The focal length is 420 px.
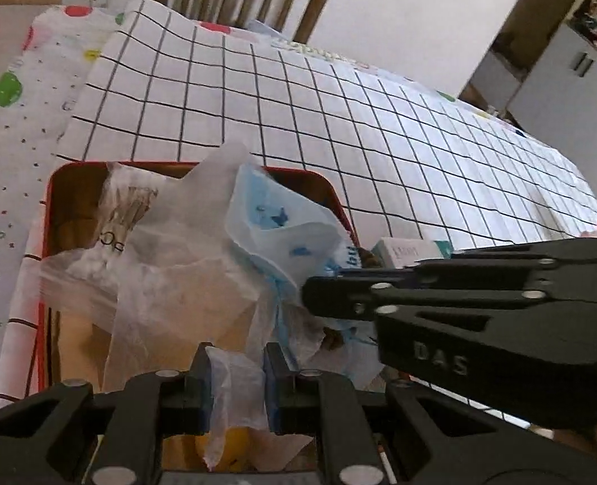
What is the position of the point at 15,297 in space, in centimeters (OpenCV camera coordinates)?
(-17.0, 3.3, 21.2)

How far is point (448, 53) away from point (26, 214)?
1.488 m

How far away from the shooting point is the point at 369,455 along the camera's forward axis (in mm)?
66

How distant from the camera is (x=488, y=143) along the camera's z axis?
0.612m

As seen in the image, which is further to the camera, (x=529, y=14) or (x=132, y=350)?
(x=529, y=14)

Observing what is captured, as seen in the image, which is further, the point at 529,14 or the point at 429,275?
the point at 529,14

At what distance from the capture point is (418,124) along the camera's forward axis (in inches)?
21.46

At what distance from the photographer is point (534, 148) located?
2.328 feet

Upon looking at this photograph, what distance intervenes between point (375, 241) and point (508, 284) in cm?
20.7

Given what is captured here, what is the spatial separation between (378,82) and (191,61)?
27.9 cm

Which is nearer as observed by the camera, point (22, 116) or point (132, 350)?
point (132, 350)

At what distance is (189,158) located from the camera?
345 millimetres

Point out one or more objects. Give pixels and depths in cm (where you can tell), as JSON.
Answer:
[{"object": "clear plastic bag", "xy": [180, 272]}, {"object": "red tin box", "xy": [52, 193], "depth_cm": 20.6}]

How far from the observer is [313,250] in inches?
7.53

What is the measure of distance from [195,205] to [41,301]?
8.6cm

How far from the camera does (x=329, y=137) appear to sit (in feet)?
1.450

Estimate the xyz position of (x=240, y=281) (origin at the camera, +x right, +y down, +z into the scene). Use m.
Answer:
(-0.024, 0.017, 0.176)

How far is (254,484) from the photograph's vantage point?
2.27 inches
